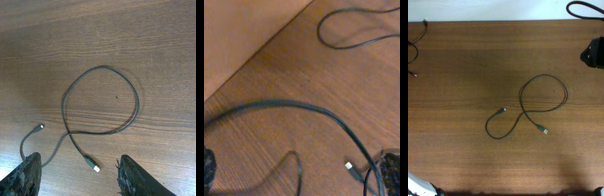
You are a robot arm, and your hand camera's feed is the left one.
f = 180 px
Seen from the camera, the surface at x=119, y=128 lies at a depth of 16.0 inches.
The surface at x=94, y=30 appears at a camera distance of 16.8 inches.
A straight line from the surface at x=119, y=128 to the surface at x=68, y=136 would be 5.1 inches long.
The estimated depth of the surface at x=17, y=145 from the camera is 19.0 inches.
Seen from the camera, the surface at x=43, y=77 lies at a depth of 18.2 inches.
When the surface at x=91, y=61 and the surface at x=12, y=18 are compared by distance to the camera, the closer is the surface at x=91, y=61.
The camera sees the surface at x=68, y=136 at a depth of 17.4 inches.
